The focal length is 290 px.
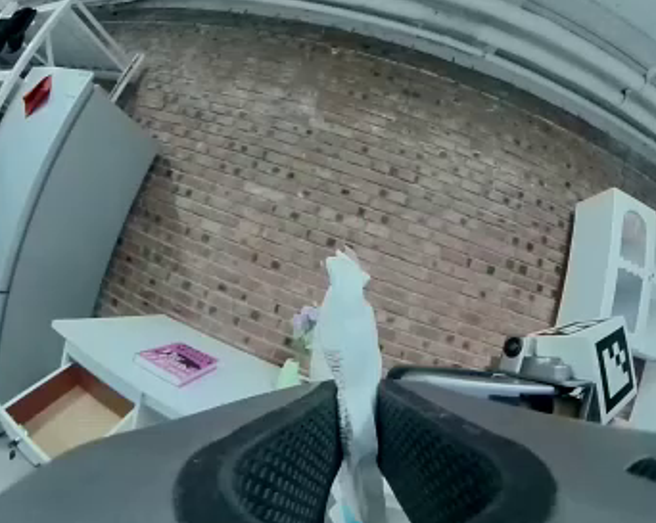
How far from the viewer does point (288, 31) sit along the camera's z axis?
1527 mm

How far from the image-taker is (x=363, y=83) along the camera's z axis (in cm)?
144.6

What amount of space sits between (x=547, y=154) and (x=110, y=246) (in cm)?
244.5

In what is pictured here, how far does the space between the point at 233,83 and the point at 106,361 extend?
5.049 feet

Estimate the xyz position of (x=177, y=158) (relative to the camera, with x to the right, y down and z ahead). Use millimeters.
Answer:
(-835, -557, 1458)

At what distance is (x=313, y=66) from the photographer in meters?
1.479

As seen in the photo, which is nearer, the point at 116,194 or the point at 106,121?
the point at 106,121

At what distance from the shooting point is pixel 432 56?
145.3cm

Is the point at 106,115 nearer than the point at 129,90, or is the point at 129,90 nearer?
the point at 106,115

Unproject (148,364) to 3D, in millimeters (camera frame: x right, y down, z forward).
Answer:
(-521, 302, 761)

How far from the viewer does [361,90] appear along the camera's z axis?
1.440 meters

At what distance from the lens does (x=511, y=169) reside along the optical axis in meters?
1.339

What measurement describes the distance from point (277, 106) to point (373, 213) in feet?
2.631

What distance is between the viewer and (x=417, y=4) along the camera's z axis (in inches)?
45.32

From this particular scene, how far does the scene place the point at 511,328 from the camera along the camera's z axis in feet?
4.100

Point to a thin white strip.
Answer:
[351,341]

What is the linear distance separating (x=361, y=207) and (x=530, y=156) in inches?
40.57

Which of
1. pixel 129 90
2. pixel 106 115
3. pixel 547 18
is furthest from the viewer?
pixel 129 90
